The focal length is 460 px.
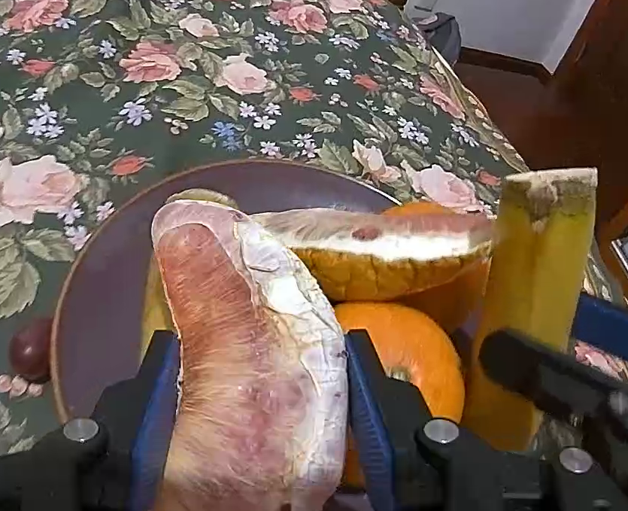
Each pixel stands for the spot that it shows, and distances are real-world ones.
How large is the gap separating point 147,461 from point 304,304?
0.177 ft

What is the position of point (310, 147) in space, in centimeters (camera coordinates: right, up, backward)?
(-0.1, 6.9, -28.9)

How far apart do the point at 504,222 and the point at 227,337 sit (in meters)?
0.090

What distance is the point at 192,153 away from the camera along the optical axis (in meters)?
0.265

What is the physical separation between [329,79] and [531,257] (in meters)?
0.260

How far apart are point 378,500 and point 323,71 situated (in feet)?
1.106

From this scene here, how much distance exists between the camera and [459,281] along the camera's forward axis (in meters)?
0.160

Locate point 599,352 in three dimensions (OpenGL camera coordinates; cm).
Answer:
(19.3, -6.7, -26.4)

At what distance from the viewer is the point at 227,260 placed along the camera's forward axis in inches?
4.79

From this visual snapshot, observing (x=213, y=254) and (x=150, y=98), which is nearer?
(x=213, y=254)

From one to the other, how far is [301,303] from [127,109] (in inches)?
8.68

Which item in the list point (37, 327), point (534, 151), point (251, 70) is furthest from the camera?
point (534, 151)

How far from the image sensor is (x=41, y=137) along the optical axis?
9.31 inches

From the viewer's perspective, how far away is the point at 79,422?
0.076 meters

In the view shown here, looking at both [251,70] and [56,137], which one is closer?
[56,137]

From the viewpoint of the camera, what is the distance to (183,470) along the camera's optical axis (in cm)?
9.3

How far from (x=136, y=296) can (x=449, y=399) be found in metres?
0.127

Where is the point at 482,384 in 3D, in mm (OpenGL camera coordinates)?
(59, -45, -148)

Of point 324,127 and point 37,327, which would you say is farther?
point 324,127

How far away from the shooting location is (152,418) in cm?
8.4

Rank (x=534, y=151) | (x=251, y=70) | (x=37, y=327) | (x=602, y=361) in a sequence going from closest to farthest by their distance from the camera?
(x=37, y=327)
(x=602, y=361)
(x=251, y=70)
(x=534, y=151)

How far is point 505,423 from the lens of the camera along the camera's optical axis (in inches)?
5.75

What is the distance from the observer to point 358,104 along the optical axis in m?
0.334
